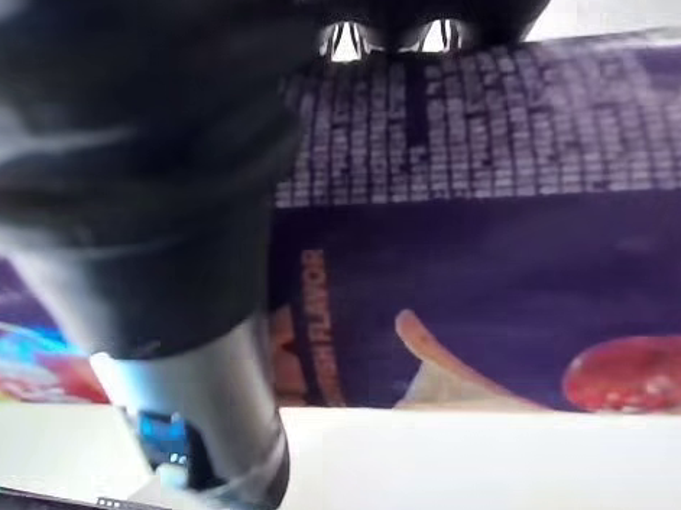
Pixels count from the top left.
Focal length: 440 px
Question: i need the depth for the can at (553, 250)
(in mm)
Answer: 71 millimetres

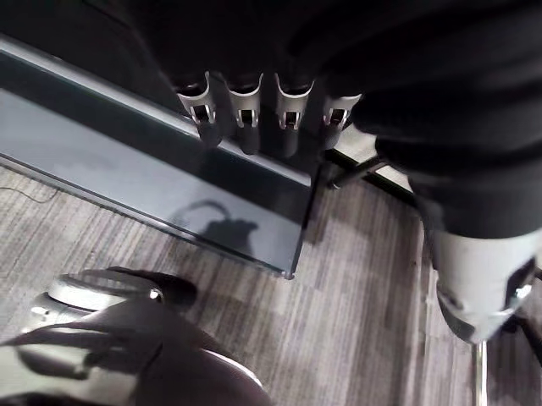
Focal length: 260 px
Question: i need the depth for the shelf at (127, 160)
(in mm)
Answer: 423 millimetres

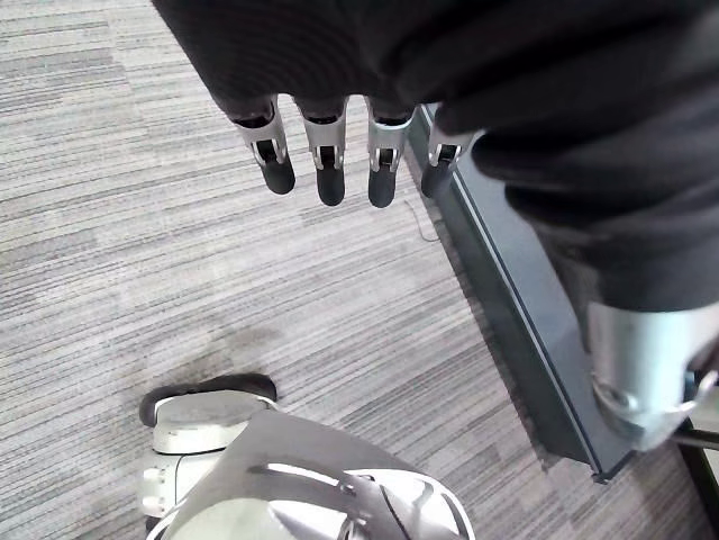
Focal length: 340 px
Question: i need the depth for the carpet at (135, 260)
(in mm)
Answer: 517 millimetres

